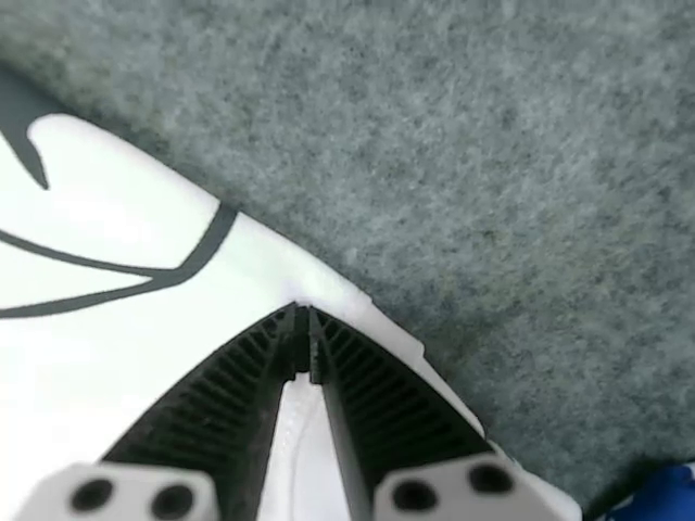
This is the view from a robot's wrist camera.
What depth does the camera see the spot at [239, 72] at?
About 101 mm.
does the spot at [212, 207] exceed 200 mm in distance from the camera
no
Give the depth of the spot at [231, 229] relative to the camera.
Approximately 112 mm.
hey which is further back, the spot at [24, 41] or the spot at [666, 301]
I think the spot at [666, 301].
